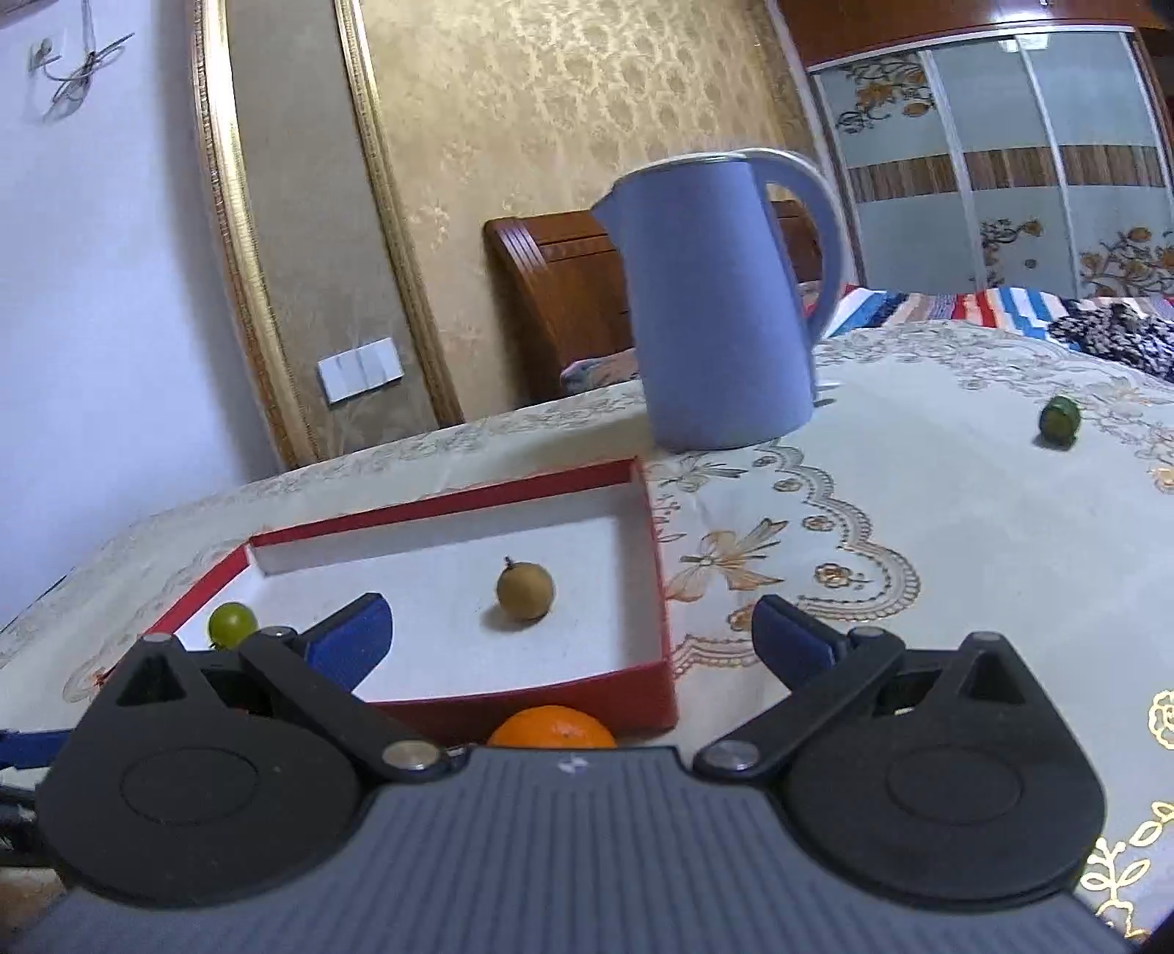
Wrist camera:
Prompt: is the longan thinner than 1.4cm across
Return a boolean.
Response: false

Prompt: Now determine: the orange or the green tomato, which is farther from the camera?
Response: green tomato

